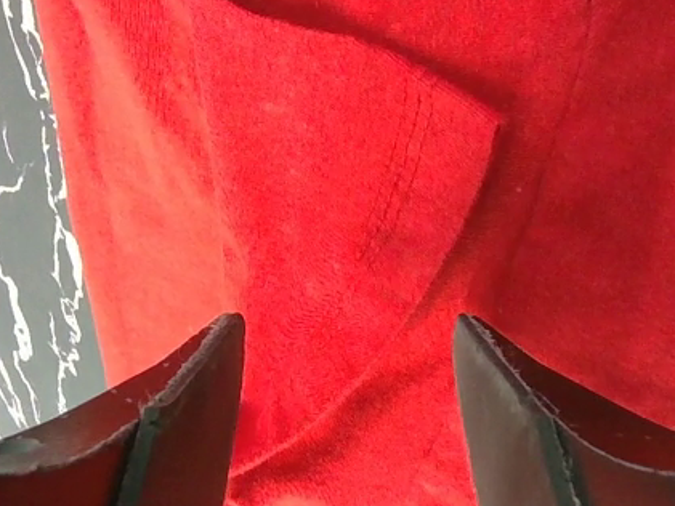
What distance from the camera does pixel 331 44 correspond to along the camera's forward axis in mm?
145

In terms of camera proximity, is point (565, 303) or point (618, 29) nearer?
point (618, 29)

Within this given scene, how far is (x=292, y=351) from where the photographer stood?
0.602 feet

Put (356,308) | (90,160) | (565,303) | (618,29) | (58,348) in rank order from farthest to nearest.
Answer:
(58,348), (90,160), (356,308), (565,303), (618,29)

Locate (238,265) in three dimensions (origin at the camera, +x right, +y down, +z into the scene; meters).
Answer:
(-0.029, 0.003, 0.184)

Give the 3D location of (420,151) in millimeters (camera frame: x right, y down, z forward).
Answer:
(19, -23, 143)

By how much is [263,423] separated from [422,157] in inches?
4.03

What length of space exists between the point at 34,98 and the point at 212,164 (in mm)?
111

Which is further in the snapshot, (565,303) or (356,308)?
(356,308)

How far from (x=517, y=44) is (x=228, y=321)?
8.5 centimetres

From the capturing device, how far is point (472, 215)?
0.143 meters

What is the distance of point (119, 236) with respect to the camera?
9.15 inches

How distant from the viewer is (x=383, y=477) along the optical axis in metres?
0.184

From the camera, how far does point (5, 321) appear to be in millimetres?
336

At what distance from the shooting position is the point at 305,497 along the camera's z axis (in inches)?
7.88

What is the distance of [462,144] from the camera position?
136mm

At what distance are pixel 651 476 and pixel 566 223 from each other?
9.1 cm

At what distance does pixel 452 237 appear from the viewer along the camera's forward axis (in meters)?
0.146

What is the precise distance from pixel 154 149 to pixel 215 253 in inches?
1.50

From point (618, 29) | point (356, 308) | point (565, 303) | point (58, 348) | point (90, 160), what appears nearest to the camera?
point (618, 29)

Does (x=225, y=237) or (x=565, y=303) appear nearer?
(x=565, y=303)

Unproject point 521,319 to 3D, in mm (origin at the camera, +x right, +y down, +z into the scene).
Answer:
(44, 16, 149)

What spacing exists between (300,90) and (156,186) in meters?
0.077
